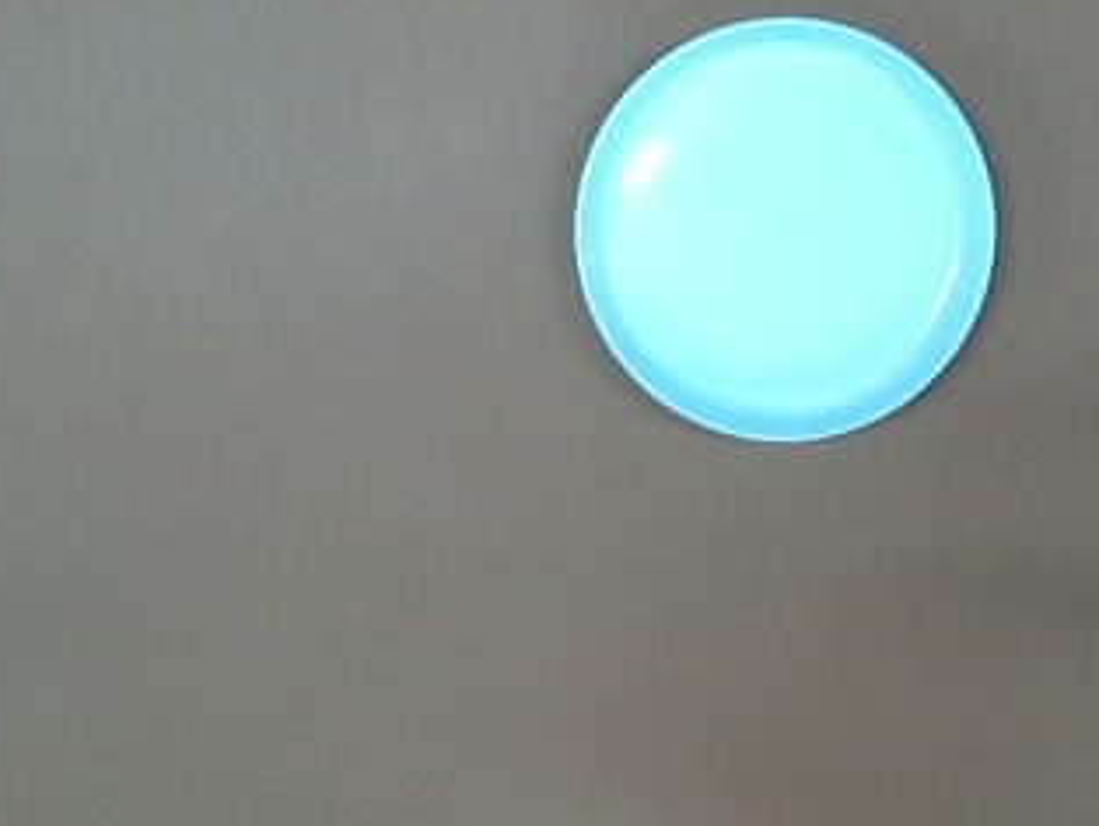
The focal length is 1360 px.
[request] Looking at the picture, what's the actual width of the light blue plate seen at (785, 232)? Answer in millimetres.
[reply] about 186 mm
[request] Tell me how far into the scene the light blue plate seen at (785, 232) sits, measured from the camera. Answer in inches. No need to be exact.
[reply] about 24 in
